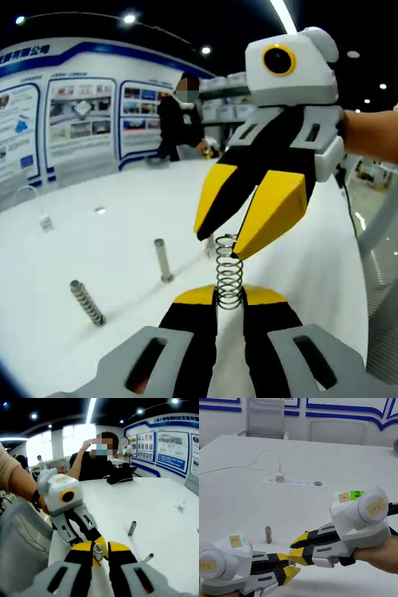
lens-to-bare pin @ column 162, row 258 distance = 19.0 centimetres
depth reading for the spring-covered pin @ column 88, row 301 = 12.1 centimetres
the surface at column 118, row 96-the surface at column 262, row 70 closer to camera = the surface at column 262, row 70
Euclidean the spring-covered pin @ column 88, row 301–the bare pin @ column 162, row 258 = 9.9 centimetres
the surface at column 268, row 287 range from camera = 17.8 centimetres
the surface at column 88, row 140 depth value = 170.9 centimetres
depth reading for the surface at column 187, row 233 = 31.7 centimetres
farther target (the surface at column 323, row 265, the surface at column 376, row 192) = the surface at column 376, row 192
